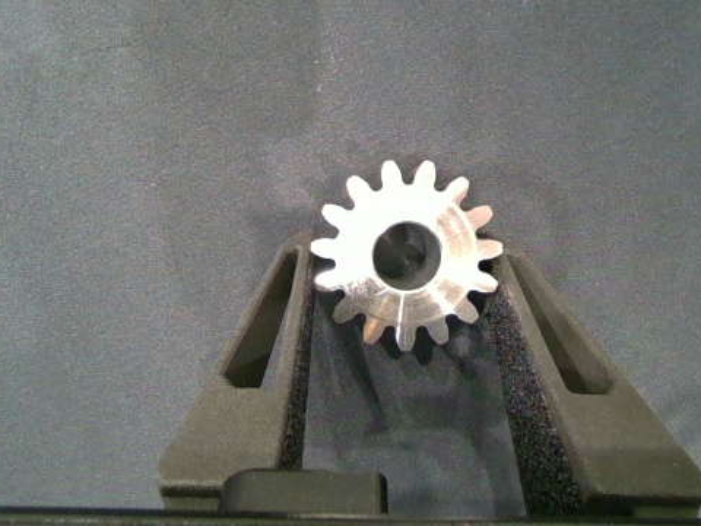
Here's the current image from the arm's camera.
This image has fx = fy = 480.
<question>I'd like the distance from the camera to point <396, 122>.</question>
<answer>It's 126 mm away.</answer>
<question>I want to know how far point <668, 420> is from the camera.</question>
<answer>Somewhere near 138 mm.</answer>
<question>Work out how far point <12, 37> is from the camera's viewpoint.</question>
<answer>The camera is 123 mm from point <12, 37>.</answer>
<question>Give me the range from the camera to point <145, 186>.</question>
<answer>Point <145, 186> sits about 127 mm away.</answer>
